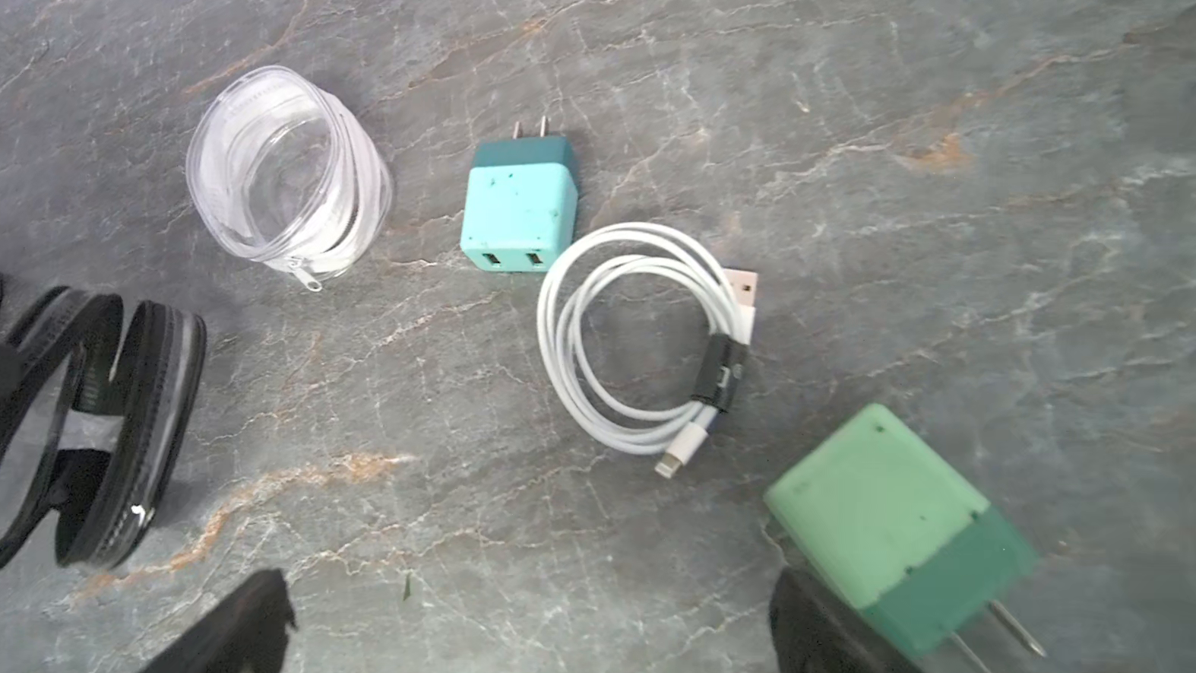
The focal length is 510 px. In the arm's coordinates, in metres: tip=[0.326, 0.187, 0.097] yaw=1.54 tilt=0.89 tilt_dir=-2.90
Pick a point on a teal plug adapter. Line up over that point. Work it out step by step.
Teal plug adapter: at (523, 205)
Where the gripper would land: (608, 574)
Offset right in the image: about -0.021 m
Offset up in the image: about 0.120 m
Image right, in the arm's axes = (cos(yaw), sin(yaw)) = (cos(1.54), sin(1.54)) = (0.031, 1.000)
Image up, in the arm's axes = (-sin(yaw), cos(yaw)) = (-1.000, 0.031)
Move = offset right * image right + offset up * image up = -0.021 * (0.031, 1.000) + 0.120 * (-1.000, 0.031) = (-0.121, -0.017) m
Target = tip + move = (0.326, 0.187) + (-0.121, -0.017) = (0.205, 0.170) m
Distance to move = sqrt((-0.121)^2 + (-0.017)^2) = 0.122 m
Lined up already (within 0.02 m)? 0.122 >= 0.02, so no
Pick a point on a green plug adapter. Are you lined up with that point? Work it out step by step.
Green plug adapter: at (900, 525)
Where the gripper would land: (608, 574)
Offset right in the image: about 0.081 m
Offset up in the image: about 0.014 m
Image right, in the arm's axes = (cos(yaw), sin(yaw)) = (cos(1.54), sin(1.54)) = (0.031, 1.000)
Image up, in the arm's axes = (-sin(yaw), cos(yaw)) = (-1.000, 0.031)
Move = offset right * image right + offset up * image up = 0.081 * (0.031, 1.000) + 0.014 * (-1.000, 0.031) = (-0.011, 0.081) m
Target = tip + move = (0.326, 0.187) + (-0.011, 0.081) = (0.315, 0.268) m
Distance to move = sqrt((-0.011)^2 + 0.081^2) = 0.082 m
Lined up (within 0.02 m)? 0.082 >= 0.02, so no
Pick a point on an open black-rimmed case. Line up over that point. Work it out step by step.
Open black-rimmed case: at (52, 430)
Where the gripper would land: (608, 574)
Offset right in the image: about -0.169 m
Offset up in the image: about 0.040 m
Image right, in the arm's axes = (cos(yaw), sin(yaw)) = (cos(1.54), sin(1.54)) = (0.031, 1.000)
Image up, in the arm's axes = (-sin(yaw), cos(yaw)) = (-1.000, 0.031)
Move = offset right * image right + offset up * image up = -0.169 * (0.031, 1.000) + 0.040 * (-1.000, 0.031) = (-0.045, -0.168) m
Target = tip + move = (0.326, 0.187) + (-0.045, -0.168) = (0.281, 0.019) m
Distance to move = sqrt((-0.045)^2 + (-0.168)^2) = 0.174 m
Lined up already (within 0.02 m)? 0.174 >= 0.02, so no
